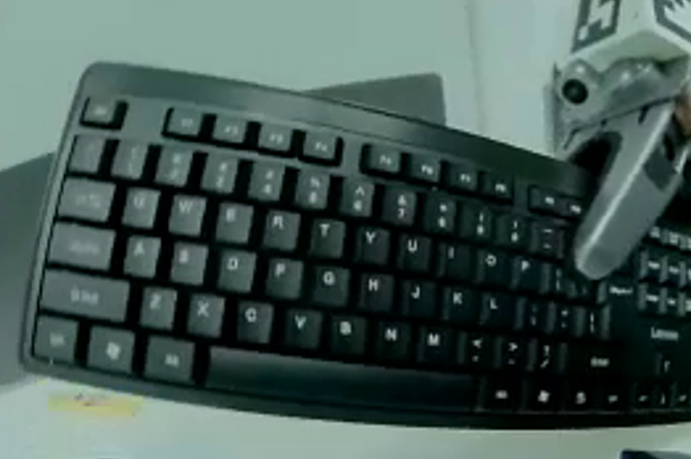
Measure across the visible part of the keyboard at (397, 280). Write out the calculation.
Real span ≈ 13.1 cm
Edge pixels: (374, 419), (424, 123)
Span in the image = √((424 − 374)² + (419 − 123)²) = 300 px
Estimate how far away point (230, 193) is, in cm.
14.8
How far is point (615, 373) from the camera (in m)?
0.182
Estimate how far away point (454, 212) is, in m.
0.171
